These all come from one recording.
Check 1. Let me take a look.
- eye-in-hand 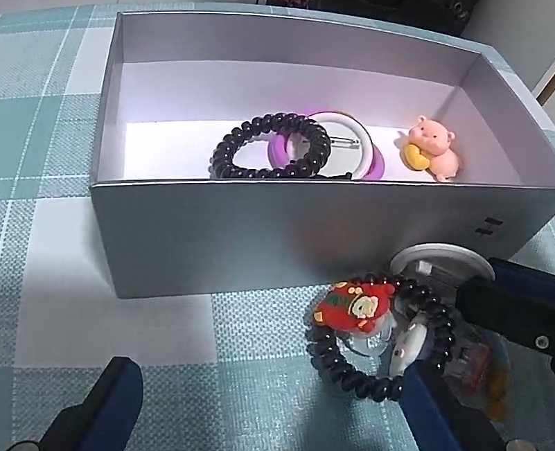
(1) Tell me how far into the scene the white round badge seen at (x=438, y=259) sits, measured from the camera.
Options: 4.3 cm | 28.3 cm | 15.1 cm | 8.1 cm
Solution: 15.1 cm
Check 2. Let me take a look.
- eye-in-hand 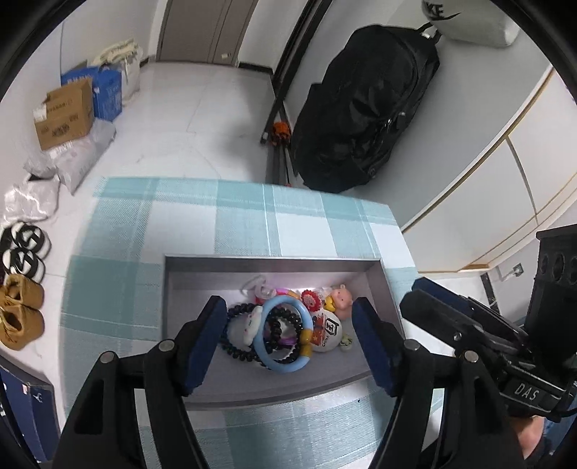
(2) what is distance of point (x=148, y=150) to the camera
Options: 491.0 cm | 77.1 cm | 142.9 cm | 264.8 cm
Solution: 77.1 cm
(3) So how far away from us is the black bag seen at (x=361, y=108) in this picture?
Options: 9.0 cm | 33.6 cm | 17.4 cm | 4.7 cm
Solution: 33.6 cm
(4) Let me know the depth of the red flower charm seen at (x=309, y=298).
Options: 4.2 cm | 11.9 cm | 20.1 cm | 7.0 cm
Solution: 20.1 cm
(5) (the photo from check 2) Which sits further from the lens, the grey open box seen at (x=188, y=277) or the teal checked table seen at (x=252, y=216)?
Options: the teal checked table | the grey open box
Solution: the teal checked table
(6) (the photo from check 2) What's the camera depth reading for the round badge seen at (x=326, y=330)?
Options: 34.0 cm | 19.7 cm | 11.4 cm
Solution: 19.7 cm
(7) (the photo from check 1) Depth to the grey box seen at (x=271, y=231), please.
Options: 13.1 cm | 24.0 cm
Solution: 13.1 cm
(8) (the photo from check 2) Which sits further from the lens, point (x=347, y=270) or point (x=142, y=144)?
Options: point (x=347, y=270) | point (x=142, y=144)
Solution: point (x=142, y=144)
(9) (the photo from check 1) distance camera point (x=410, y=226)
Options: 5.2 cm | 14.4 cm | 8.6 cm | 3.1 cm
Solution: 14.4 cm
